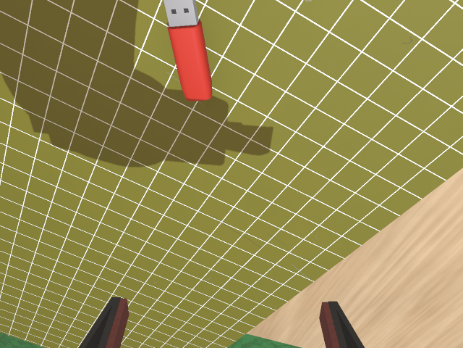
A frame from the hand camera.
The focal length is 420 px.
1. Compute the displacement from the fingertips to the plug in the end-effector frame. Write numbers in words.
left: one inch, up: two inches and forward: three inches
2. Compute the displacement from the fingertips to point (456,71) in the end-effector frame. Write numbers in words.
right: four inches, up: two inches and forward: three inches
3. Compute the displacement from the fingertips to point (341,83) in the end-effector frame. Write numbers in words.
right: two inches, up: two inches and forward: three inches
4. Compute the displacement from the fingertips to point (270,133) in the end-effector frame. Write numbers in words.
right: one inch, up: one inch and forward: four inches
